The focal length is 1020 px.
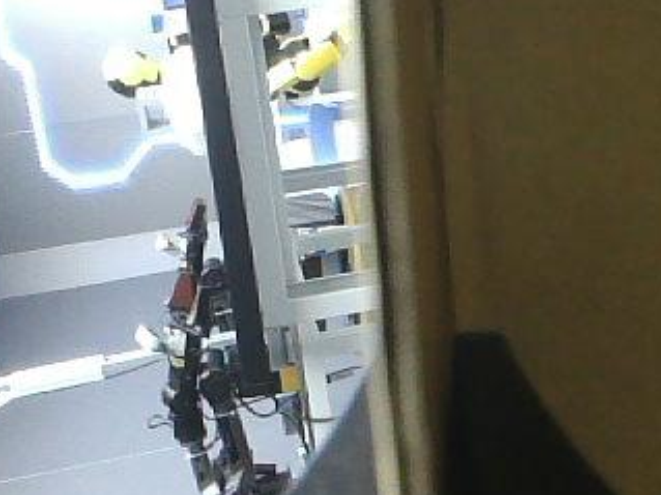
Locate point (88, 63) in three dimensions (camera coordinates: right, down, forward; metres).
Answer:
(-1.352, -1.042, 5.846)

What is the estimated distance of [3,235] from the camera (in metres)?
6.169

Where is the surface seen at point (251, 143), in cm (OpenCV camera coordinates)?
(-16.0, -21.2, 209.9)

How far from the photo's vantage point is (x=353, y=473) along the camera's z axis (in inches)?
3.50

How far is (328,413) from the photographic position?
2684mm

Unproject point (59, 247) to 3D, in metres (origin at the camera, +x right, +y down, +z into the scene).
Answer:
(-1.574, -0.014, 6.237)

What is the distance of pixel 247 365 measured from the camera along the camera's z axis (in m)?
2.363

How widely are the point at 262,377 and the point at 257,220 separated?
16.29 inches

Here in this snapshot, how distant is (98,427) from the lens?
501.9 cm

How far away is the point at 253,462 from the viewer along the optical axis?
273.1 cm

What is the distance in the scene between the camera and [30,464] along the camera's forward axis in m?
4.866

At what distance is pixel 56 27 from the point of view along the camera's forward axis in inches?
226.97

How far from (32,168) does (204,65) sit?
4.290m

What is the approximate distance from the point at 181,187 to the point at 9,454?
1857mm

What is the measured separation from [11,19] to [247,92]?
4100 millimetres

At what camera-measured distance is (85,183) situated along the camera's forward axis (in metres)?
6.099

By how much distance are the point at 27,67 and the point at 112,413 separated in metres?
2.033
